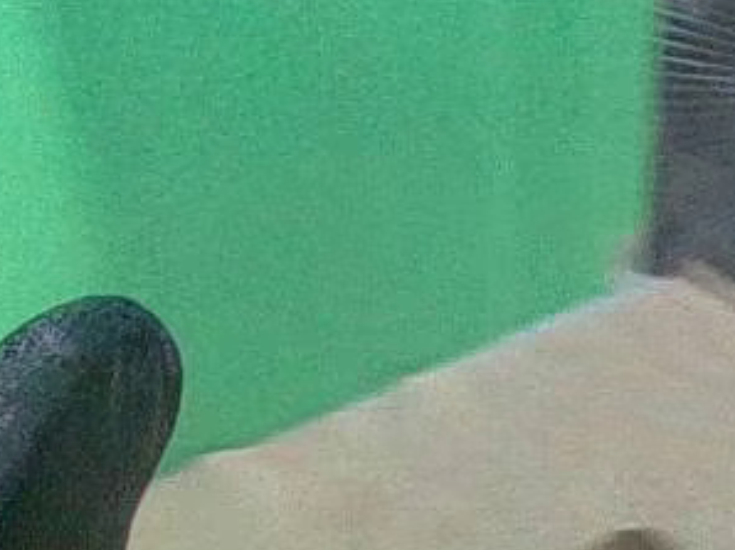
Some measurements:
**I need to know if the surface at (366, 270) is closer than 0.59 m to the camera.**
yes

**Could you estimate how far the surface at (457, 247) is from the camera?**
0.431 m

**distance camera the surface at (573, 40)**
0.422 m

**I want to know how far the surface at (92, 506) is from the camera.**
0.080 m

